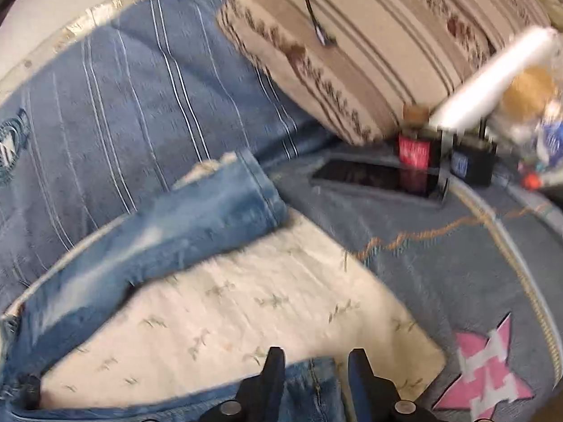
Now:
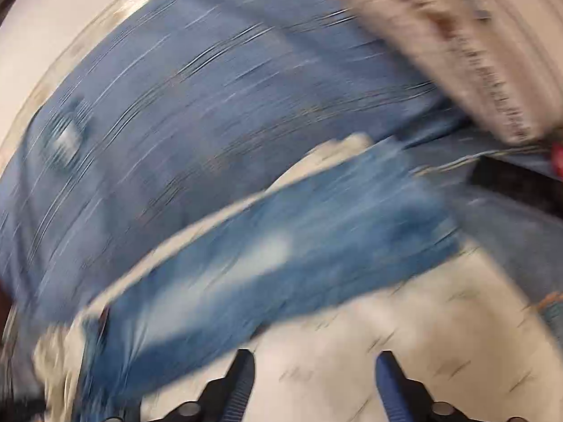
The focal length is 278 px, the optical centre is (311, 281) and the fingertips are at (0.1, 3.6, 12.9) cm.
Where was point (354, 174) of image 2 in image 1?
[220, 177]
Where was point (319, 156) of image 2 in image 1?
[200, 170]
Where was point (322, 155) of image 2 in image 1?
[203, 169]
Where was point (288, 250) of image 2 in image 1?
[160, 235]
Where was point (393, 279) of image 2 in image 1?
[228, 245]
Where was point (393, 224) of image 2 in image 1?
[231, 205]
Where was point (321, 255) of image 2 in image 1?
[181, 234]
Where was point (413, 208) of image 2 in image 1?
[249, 191]
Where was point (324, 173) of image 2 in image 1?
[200, 180]
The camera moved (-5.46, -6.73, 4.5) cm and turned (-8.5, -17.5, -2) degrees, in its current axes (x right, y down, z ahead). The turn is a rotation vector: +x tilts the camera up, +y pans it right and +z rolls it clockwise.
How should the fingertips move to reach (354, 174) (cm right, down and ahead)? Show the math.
Match in image 1: (220, 177)
Lens distortion: too large to triangulate
Depth ≈ 27.4 cm
Right of the camera ≈ 4.5 cm
Down from the camera ≈ -11.3 cm
From the fingertips = (right, down, depth) - fingertips = (4.5, -11.3, 27.4) - (0.1, 3.6, 12.9) = (4.4, -14.9, 14.5) cm
Between the fingers? no
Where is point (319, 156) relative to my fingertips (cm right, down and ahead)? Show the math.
Match in image 1: (200, 170)
Lens distortion: too large to triangulate
Depth ≈ 30.8 cm
Right of the camera ≈ 1.0 cm
Down from the camera ≈ -15.0 cm
From the fingertips = (right, down, depth) - fingertips = (1.0, -15.0, 30.8) - (0.1, 3.6, 12.9) = (0.9, -18.6, 17.9) cm
Between the fingers? no
